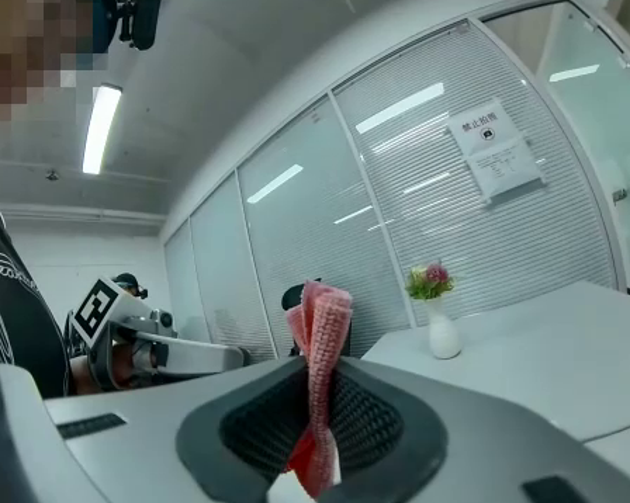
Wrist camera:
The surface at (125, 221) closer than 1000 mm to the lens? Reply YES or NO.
NO
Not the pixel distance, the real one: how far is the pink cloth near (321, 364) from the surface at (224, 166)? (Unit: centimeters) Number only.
247.6
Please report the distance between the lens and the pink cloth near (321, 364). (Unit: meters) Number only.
0.091
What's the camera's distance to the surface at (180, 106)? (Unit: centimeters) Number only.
223.4
